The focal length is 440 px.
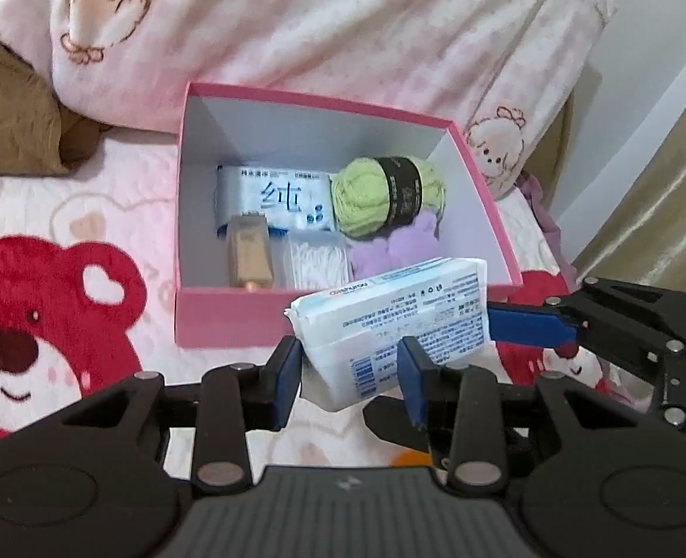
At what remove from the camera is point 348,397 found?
0.160 meters

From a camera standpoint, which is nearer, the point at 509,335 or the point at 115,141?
the point at 509,335

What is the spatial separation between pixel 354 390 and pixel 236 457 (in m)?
0.097

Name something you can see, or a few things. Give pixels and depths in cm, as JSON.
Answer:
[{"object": "white tissue pack", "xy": [395, 317], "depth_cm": 16.2}, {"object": "tan bottle", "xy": [252, 258], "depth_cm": 36.5}, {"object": "pink box", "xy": [237, 317], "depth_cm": 29.7}, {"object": "purple plush", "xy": [395, 252], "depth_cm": 41.8}, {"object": "green yarn ball", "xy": [384, 197], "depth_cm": 41.0}]

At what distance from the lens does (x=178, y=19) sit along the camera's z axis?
313 mm

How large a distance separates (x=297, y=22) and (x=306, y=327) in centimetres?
33.5

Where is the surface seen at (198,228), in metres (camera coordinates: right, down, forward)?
(-0.136, -0.046, 0.394)

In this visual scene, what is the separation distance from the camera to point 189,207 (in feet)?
1.318

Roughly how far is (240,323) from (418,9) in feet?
1.138

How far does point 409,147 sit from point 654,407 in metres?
0.405

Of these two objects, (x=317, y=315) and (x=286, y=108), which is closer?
(x=317, y=315)

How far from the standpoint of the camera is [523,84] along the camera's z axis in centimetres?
46.2

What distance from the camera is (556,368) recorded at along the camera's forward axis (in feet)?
1.512

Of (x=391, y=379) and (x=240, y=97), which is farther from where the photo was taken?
(x=240, y=97)

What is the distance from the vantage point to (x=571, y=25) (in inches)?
16.45

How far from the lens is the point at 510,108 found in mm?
479

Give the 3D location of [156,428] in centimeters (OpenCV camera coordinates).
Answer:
(-3.8, 3.1, 8.2)

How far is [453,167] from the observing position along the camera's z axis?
0.452 meters
